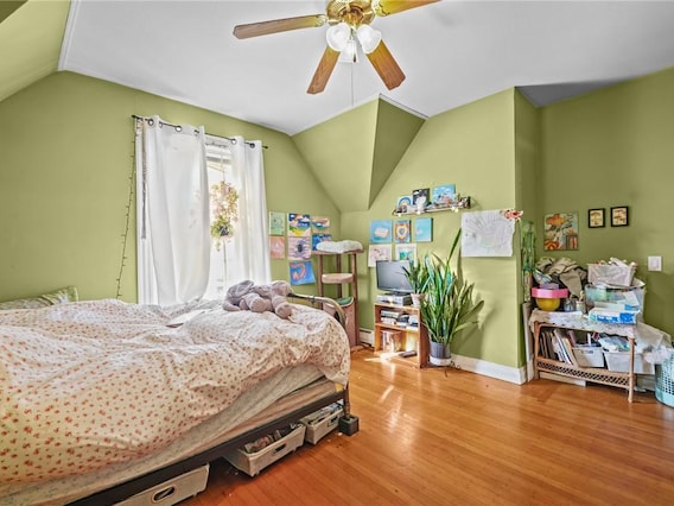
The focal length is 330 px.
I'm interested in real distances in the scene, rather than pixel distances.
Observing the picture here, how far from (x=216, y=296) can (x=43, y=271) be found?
1.35 metres

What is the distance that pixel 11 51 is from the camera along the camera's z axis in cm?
179

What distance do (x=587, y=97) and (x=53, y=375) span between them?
432 centimetres

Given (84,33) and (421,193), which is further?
(421,193)

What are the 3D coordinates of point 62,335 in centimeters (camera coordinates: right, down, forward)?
(-139, 42, 170)

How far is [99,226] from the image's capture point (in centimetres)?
275

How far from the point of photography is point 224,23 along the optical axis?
2.09m

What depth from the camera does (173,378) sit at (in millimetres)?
1461

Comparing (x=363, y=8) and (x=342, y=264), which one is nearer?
(x=363, y=8)

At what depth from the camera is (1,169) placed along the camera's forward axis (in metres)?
2.35

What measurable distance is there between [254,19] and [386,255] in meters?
2.72

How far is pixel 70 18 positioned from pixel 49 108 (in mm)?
846

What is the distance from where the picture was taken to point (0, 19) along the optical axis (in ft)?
4.40

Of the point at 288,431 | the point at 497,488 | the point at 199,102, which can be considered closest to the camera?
the point at 497,488

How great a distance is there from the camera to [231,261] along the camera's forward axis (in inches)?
140

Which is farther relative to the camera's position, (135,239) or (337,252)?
(337,252)

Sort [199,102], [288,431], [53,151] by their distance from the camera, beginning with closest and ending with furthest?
[288,431] < [53,151] < [199,102]

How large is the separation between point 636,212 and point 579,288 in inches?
31.4

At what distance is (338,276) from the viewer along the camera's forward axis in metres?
4.04

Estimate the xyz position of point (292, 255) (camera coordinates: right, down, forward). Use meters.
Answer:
(-0.54, 0.04, 4.02)

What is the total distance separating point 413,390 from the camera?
2.84 meters

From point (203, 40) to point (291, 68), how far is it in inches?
25.7

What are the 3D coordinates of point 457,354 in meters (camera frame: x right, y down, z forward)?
(1.24, 1.05, 3.39)
